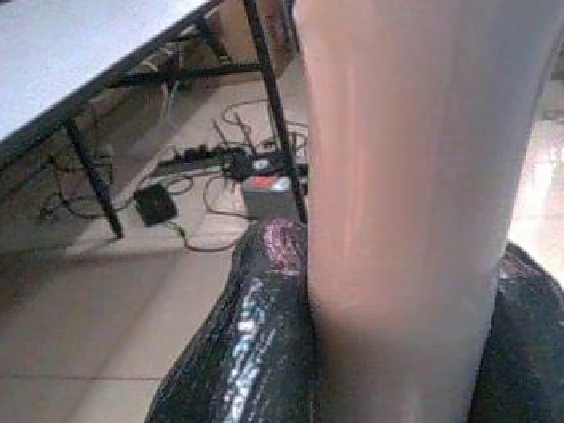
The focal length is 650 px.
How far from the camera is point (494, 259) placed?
6.5 cm

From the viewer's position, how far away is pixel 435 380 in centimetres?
7.0

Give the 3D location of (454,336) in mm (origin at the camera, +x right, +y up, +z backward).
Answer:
(18, -13, -67)

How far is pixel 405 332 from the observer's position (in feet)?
0.213

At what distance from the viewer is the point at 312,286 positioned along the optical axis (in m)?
0.070

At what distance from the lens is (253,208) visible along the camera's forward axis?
1638 mm

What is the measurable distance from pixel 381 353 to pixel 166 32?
90.2cm

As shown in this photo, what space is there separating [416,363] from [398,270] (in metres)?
0.013

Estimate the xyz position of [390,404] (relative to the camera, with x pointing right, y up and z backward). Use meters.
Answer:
(0.012, -0.021, -0.072)

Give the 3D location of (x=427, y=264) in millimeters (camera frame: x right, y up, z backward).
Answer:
(14, -5, -60)

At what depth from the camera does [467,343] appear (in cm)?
6.9

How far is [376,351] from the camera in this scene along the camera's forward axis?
2.66 inches

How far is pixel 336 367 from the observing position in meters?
0.072

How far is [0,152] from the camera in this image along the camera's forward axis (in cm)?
63.6
